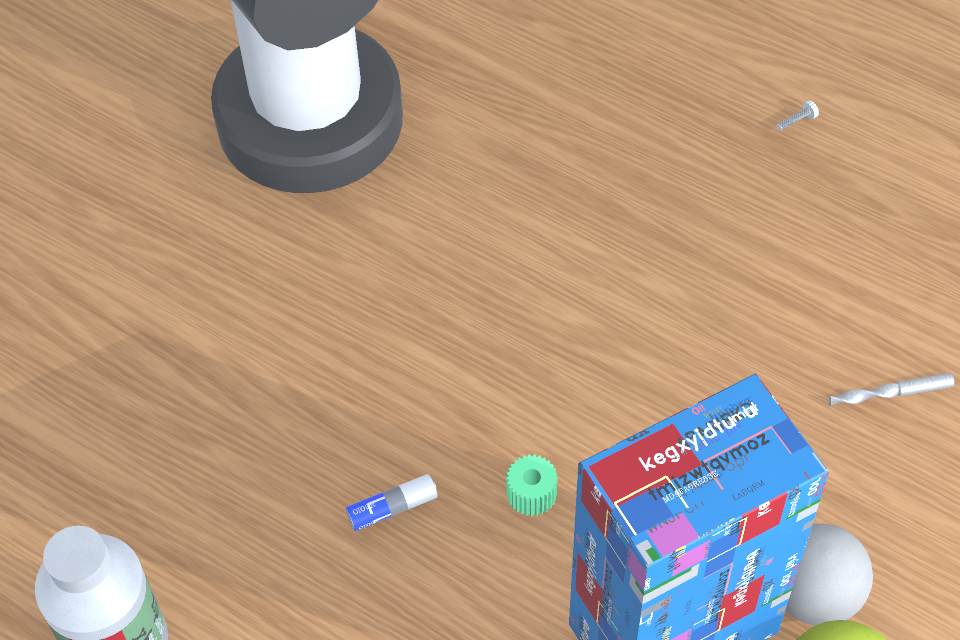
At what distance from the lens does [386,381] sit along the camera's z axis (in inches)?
40.54

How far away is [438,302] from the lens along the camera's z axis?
1059 mm

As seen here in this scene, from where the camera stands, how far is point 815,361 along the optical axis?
3.384 feet

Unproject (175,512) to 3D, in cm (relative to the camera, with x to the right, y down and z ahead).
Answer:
(-17.0, 10.8, 98.7)

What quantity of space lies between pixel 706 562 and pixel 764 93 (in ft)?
1.44

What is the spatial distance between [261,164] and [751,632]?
41.3 centimetres

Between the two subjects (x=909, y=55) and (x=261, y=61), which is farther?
(x=909, y=55)

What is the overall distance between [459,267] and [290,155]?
0.12 meters

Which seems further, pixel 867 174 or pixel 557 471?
pixel 867 174

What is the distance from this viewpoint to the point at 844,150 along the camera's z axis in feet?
3.66

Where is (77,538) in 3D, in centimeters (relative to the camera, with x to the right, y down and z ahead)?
(-19.6, 10.6, 85.8)

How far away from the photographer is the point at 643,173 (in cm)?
110.8

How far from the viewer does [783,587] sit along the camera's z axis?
2.898ft

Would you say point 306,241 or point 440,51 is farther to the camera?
point 440,51

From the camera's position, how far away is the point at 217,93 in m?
1.10

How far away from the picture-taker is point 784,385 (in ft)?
3.36

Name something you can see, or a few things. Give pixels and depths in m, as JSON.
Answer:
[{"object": "bottle", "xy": [96, 589], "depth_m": 0.859}]

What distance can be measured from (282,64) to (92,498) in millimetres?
274
